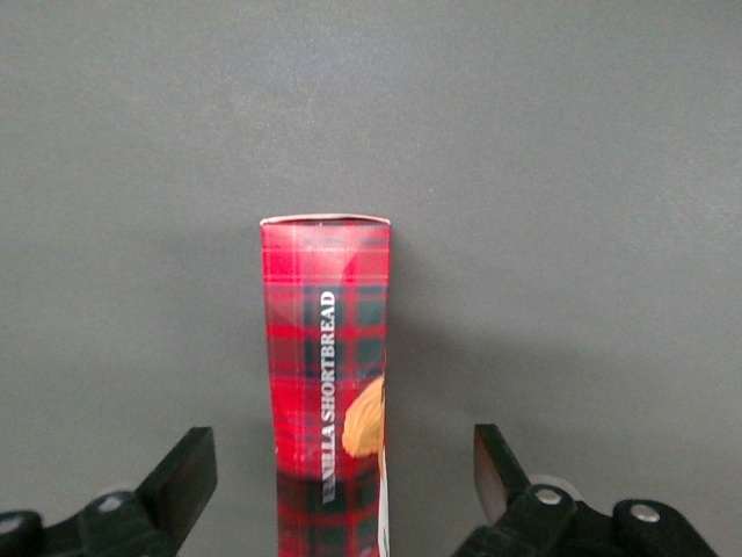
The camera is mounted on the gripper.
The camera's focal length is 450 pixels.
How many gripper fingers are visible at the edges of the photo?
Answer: Two gripper fingers.
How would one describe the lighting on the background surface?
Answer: Dim and soft, with faint shadows.
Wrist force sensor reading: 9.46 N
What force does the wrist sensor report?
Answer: The wrist sensor reports a force of 9.46 N.
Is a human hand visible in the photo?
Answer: No, there is no human hand in view.
